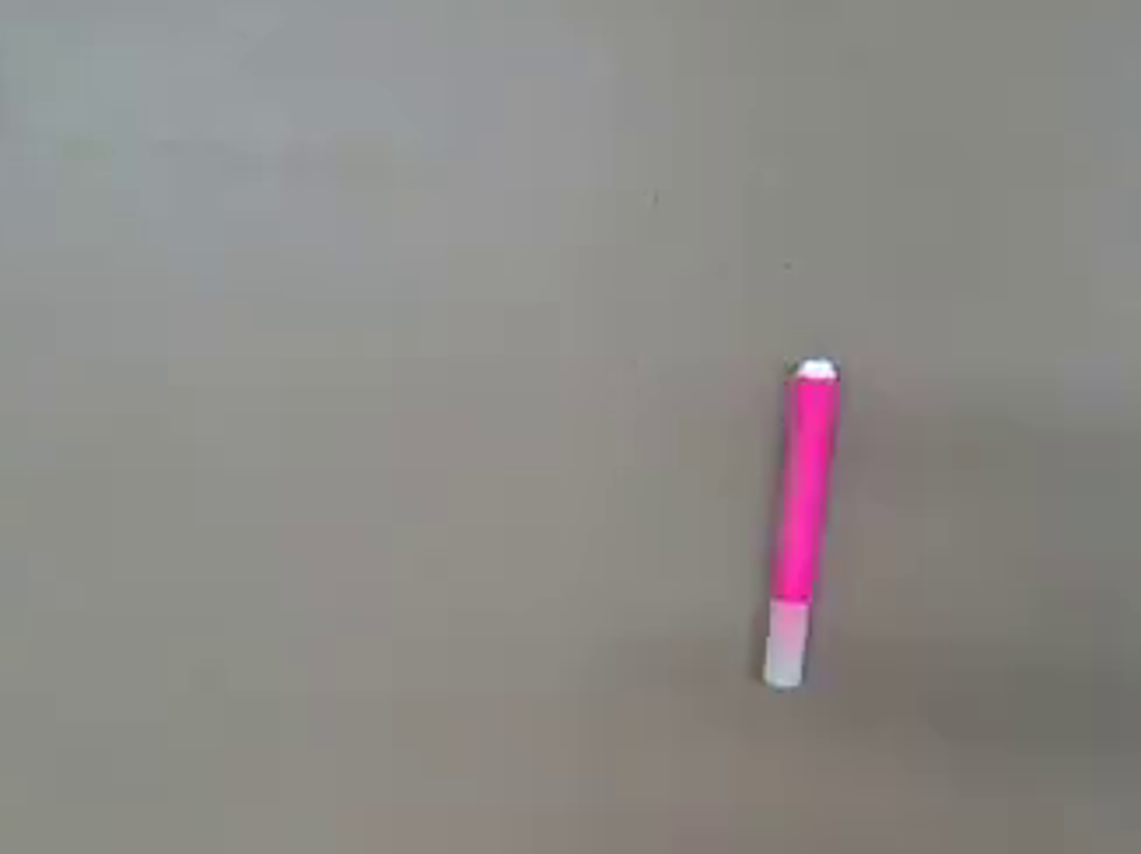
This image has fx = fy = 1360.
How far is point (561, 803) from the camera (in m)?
0.587
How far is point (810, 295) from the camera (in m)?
0.531
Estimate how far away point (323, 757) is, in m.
0.585
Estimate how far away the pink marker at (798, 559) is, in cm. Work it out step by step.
Actual size ≈ 13.3 cm
Endpoints: (787, 688), (817, 361)
Apparent size = sqrt((817 - 787)^2 + (688 - 361)^2) = 328 px
Depth = focal length * actual size / apparent size = 1360 * 13.3 / 328 = 55.1 cm
